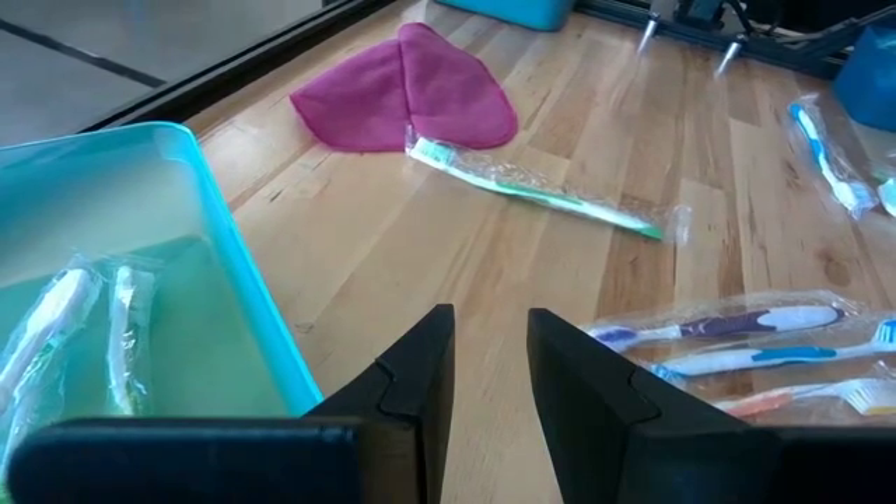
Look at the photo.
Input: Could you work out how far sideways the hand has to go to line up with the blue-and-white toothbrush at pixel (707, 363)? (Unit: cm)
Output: Right by 13 centimeters
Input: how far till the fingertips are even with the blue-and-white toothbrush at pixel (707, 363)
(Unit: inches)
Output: 4 inches
